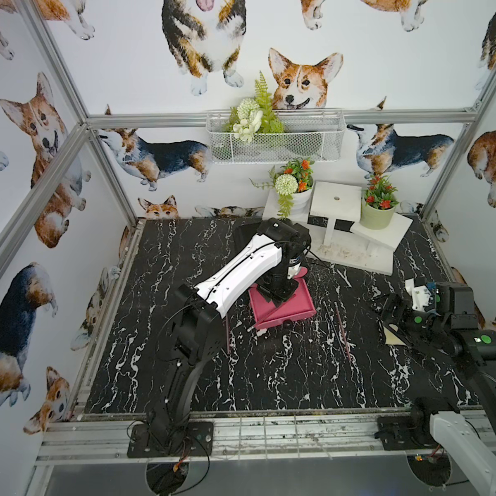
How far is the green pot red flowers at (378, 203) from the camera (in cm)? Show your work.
Edge pixels: (362, 198), (394, 208)
Physical size: about 9.6 cm
Size in pixels = sqrt((394 - 362)^2 + (208 - 198)^2) = 34 px
Focal length: about 310 px
Depth = focal length * physical size / size in pixels = 310 * 9.6 / 34 = 87.5 cm
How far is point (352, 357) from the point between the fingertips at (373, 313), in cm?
19.4
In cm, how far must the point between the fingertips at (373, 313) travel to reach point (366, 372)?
20.7
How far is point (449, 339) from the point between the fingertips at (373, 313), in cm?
22.2
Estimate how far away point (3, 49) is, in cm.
66.5
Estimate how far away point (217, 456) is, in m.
0.736
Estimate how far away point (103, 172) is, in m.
1.052
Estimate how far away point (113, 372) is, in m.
0.859
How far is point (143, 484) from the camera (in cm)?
70.4
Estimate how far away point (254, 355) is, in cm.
88.8
